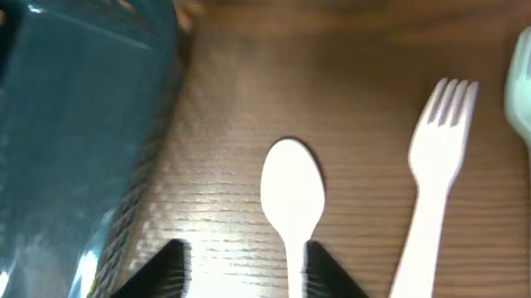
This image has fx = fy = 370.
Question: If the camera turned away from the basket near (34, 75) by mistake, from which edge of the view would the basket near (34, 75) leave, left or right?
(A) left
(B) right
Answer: A

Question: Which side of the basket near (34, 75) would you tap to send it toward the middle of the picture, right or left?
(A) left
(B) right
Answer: A

